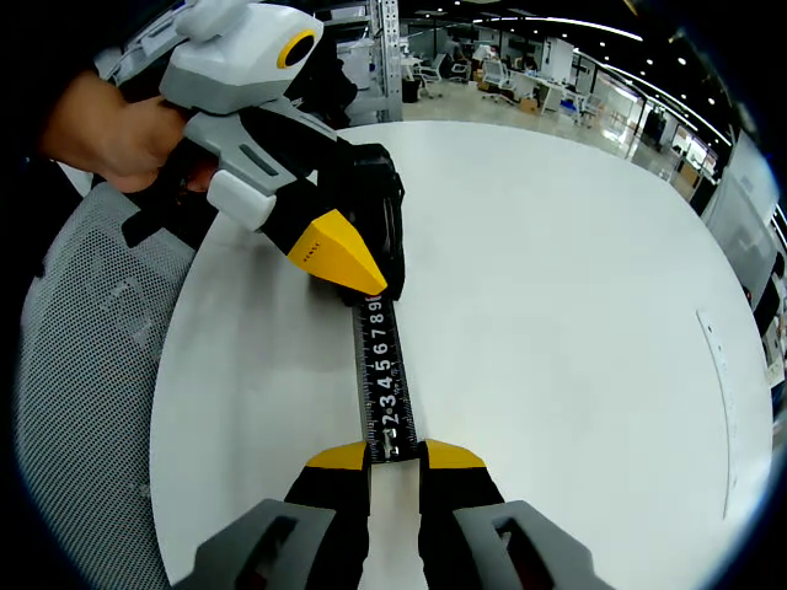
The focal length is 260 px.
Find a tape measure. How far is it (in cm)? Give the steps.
Location: (386, 412)
Endpoints: (359, 383), (405, 375)
Apparent size = sqrt((405 - 359)**2 + (383 - 375)**2) = 47 px
Physical size ~ 2.2 cm
Distance from the camera = focal length * physical size / apparent size = 260 * 2.2 / 47 = 12.2 cm
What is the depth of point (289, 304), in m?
0.171
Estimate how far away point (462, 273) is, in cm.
17.7
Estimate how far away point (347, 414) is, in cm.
13.3
